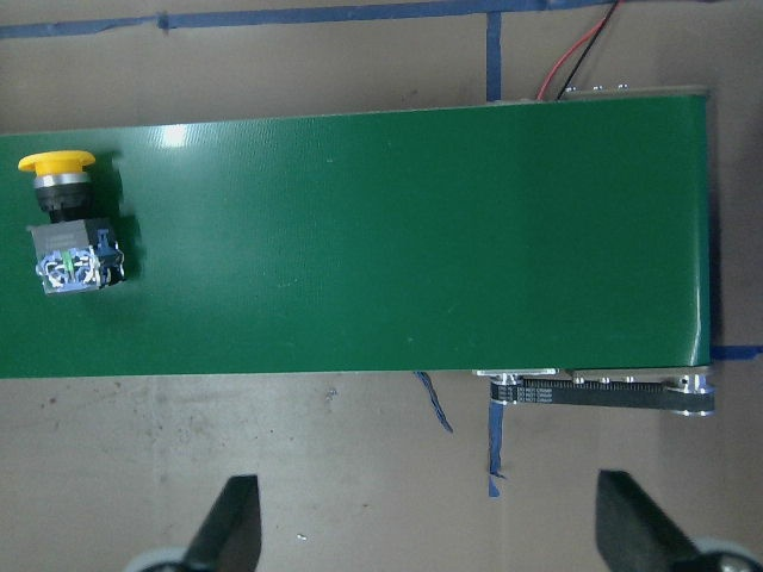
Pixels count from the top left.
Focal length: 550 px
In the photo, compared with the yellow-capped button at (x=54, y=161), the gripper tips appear lower.
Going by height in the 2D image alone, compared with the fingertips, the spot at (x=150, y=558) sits lower.
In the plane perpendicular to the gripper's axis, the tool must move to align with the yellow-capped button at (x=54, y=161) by 19.9 cm left and 11.5 cm up.
